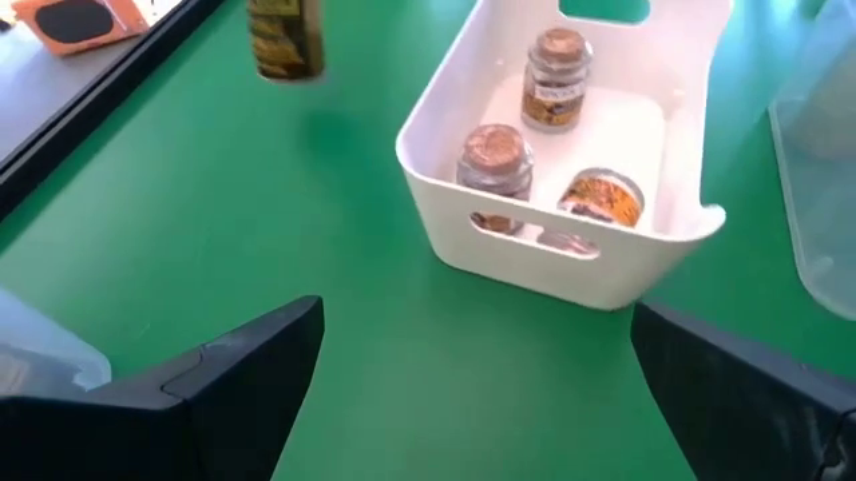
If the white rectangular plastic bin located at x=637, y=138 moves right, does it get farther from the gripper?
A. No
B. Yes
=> B.
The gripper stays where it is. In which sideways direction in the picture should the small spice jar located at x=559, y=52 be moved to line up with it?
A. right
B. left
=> B.
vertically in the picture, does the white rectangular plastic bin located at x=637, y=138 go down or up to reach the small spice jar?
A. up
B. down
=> A.
